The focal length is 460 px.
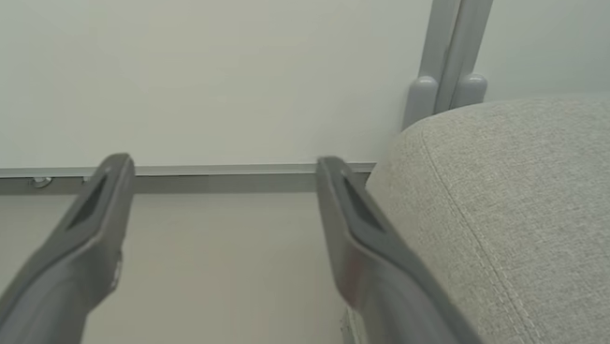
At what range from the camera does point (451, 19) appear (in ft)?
2.174

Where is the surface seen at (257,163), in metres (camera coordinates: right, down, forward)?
(-0.080, -0.013, 0.775)

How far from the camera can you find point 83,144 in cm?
71.5

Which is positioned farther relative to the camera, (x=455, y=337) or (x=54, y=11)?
(x=54, y=11)

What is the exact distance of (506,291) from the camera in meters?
0.302

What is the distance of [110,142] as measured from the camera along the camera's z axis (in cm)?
71.7

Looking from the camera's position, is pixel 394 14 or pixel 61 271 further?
pixel 394 14

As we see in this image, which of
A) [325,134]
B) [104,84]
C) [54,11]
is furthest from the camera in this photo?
[325,134]

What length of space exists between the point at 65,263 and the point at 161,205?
0.753 metres

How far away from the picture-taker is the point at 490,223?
1.103ft

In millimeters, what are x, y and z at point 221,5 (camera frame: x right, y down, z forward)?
(-112, -227, 602)

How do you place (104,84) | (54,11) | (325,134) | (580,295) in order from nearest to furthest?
(580,295) < (54,11) < (104,84) < (325,134)

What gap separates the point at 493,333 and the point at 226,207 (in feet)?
1.856

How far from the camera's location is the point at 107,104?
67.3 cm

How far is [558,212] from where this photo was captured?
326mm

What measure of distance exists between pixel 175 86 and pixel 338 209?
623 mm

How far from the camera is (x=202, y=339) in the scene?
61.0 cm

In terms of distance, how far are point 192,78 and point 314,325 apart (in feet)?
1.266

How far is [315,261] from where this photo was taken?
28.69 inches

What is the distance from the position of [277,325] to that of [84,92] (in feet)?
1.452

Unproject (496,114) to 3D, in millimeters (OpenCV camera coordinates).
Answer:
(159, -50, 426)

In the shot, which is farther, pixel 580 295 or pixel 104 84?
pixel 104 84

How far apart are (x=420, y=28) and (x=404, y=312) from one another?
2.104ft
